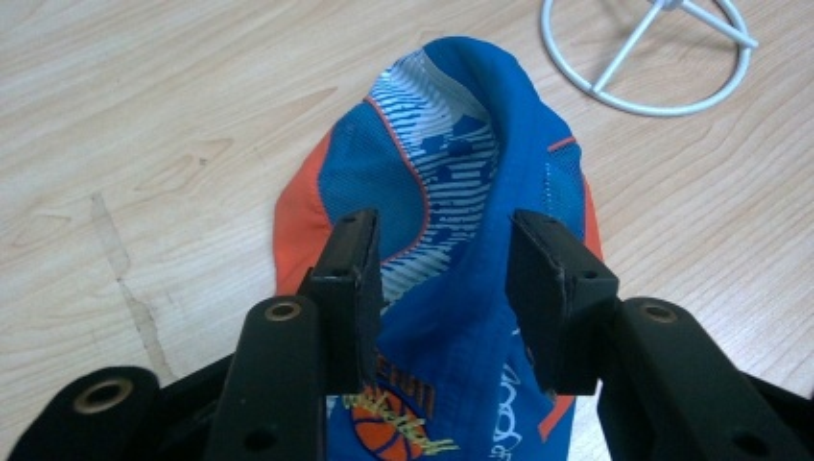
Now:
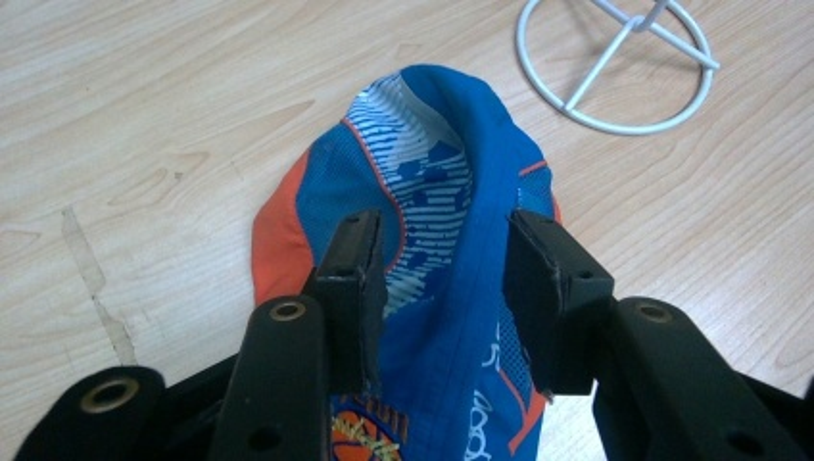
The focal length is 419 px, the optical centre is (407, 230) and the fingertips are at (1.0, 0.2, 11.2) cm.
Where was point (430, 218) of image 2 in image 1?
[455, 193]
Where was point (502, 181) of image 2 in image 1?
[529, 155]
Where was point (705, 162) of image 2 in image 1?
[745, 143]
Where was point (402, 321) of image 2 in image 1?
[425, 295]
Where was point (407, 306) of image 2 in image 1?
[431, 280]
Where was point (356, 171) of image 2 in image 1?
[378, 148]
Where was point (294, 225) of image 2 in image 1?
[316, 205]
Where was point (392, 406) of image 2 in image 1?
[417, 377]
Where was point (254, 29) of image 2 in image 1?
[278, 20]
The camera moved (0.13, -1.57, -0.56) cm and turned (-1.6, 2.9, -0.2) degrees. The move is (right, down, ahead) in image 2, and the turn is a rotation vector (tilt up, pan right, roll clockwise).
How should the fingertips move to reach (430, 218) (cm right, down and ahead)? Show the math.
Match in image 1: (455, 193)
Lens distortion: small
With the camera's turn undone = (455, 193) rotated by (1.6, -2.9, 0.2) degrees = (434, 181)
Parallax in y = 181 - 218 = -37 px
Pixels from centre = 181 - 230 = -49 px
Depth = (focal length × move down - pixels from centre × move ahead) / parallax = (419 × (-1.57) - (-49) × (-0.56)) / (-37) = (-657.83 - 27.44) / (-37) = -685.27 / (-37) = 18.5 cm
Right of the camera = (x - centre x) × depth / focal length = (430 - 407) × 18.5 / 419 = 1.0 cm
Down from the camera = (y - centre y) × depth / focal length = (218 - 230) × 18.5 / 419 = -0.5 cm
From the fingertips = (right, down, depth) - fingertips = (1.0, -0.5, 18.5) - (1.0, 0.2, 11.2) = (0.0, -0.7, 7.3) cm
If I closed now, would that point be between the fingertips? no
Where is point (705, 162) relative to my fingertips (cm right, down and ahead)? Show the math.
Match in image 1: (745, 143)
Lens distortion: small
With the camera's turn undone = (745, 143) rotated by (1.6, -2.9, 0.2) degrees = (714, 135)
Parallax in y = 135 - 162 = -27 px
Pixels from centre = 135 - 230 = -95 px
Depth = (focal length × move down - pixels from centre × move ahead) / parallax = (419 × (-1.57) - (-95) × (-0.56)) / (-27) = (-657.83 - 53.2) / (-27) = -711.03 / (-27) = 26.3 cm
Right of the camera ≈ 19.0 cm
Down from the camera ≈ -4.4 cm
From the fingertips = (right, down, depth) - fingertips = (19.0, -4.4, 26.3) - (1.0, 0.2, 11.2) = (18.0, -4.6, 15.1) cm
If I closed now, would that point be between the fingertips? no
